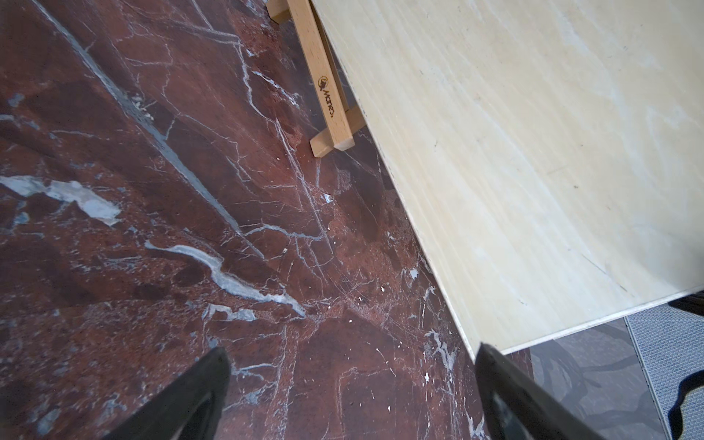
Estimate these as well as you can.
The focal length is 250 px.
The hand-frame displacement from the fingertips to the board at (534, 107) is 0.135 m to the right, 0.074 m up and 0.134 m forward.
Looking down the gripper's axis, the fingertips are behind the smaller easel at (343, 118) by 0.189 m.
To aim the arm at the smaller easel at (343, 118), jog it 0.007 m to the left and 0.062 m up.
